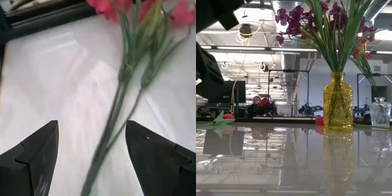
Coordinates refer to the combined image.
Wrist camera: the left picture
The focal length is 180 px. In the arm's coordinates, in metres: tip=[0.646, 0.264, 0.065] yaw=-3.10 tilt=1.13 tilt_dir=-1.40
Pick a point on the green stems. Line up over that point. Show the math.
Green stems: at (109, 128)
Going straight down, the gripper lands at: (104, 159)
Gap right in the picture ≈ 0.007 m
Gap up in the picture ≈ 0.027 m
Picture right, in the arm's axes = (cos(yaw), sin(yaw)) = (cos(-3.10), sin(-3.10)) = (-0.999, -0.042)
Picture up, in the arm's axes = (-sin(yaw), cos(yaw)) = (0.042, -0.999)
Move = gap right × picture right + gap up × picture up = 0.007 × (-0.999, -0.042) + 0.027 × (0.042, -0.999) = (-0.006, -0.027) m
Goal = tip + move = (0.646, 0.264) + (-0.006, -0.027) = (0.640, 0.237) m
Distance to move = √((-0.006)² + (-0.027)²) = 0.028 m
Lined up before moving (within 0.02 m)? 0.028 ≥ 0.02, so no
